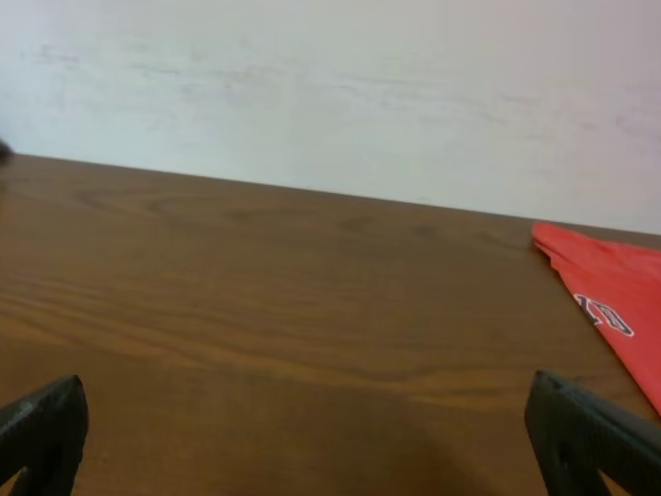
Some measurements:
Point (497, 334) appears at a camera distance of 399 millimetres.
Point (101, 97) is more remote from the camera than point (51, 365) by 261 millimetres.
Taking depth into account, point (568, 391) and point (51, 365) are 332 millimetres apart.
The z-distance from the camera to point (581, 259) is 521 millimetres.
